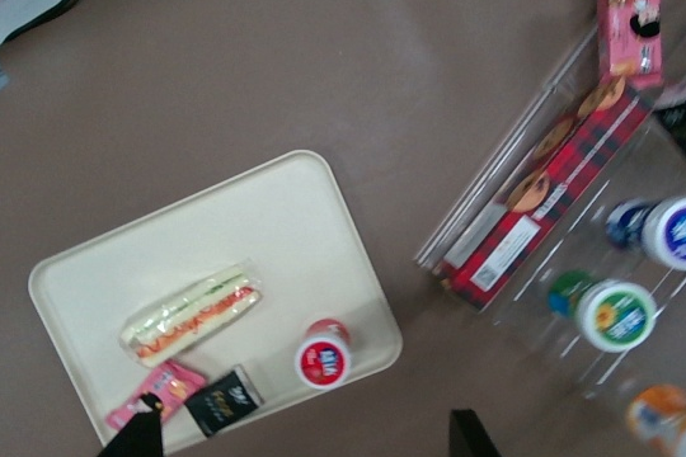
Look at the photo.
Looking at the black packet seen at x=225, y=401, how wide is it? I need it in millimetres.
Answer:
About 70 mm across.
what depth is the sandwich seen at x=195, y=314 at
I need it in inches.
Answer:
20.2 in, roughly.
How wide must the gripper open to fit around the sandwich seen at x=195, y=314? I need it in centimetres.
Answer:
Probably around 5.4 cm.
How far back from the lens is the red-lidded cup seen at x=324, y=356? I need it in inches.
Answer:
It's roughly 19.0 in from the lens.
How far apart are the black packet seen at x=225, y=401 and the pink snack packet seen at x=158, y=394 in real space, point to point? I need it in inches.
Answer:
Around 2.9 in, point to point.
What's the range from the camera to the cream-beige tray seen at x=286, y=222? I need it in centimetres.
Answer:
The cream-beige tray seen at x=286, y=222 sits about 55.3 cm away.
